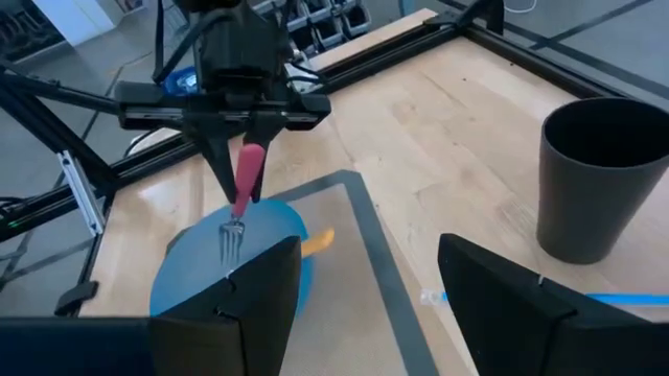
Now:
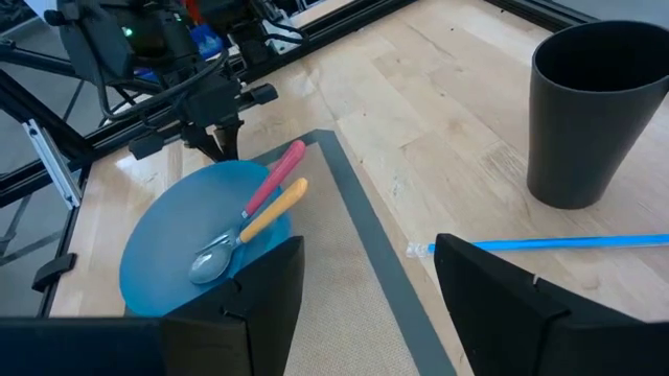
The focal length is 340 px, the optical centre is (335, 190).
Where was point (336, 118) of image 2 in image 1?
[353, 161]
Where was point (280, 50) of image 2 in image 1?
[301, 91]
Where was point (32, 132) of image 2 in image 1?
[65, 161]
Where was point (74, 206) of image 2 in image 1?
[98, 233]
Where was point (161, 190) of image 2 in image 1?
[183, 224]
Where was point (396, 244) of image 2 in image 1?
[411, 291]
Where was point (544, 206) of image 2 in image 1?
[553, 259]
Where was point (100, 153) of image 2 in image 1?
[125, 181]
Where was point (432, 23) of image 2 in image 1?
[445, 72]
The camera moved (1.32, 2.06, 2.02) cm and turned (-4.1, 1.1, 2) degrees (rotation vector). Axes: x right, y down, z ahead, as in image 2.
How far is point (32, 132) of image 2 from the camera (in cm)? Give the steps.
Same point in image 1: (65, 161)
Lens distortion: small
With the camera's turn undone = (65, 161) rotated by (4.1, -1.1, -2) degrees = (51, 145)
Parallax in x = 51 - 32 = 19 px
Pixels from centre = 51 - 335 = -284 px
Depth = (focal length · move right - pixels from centre · move ahead) / parallax = (340 · 1.32 - (-284) · 2.02) / 19 = (448.8 - (-573.68)) / 19 = 1022.48 / 19 = 53.8 cm
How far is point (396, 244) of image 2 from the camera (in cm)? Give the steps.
Same point in image 1: (411, 291)
Lens distortion: small
With the camera's turn undone = (411, 291) rotated by (4.1, -1.1, -2) degrees = (406, 262)
Parallax in y = 262 - 244 = 18 px
Pixels from centre = 262 - 190 = 72 px
Depth = (focal length · move down - pixels from centre · move ahead) / parallax = (340 · 2.06 - 72 · 2.02) / 18 = (700.4 - 145.44) / 18 = 554.96 / 18 = 30.8 cm
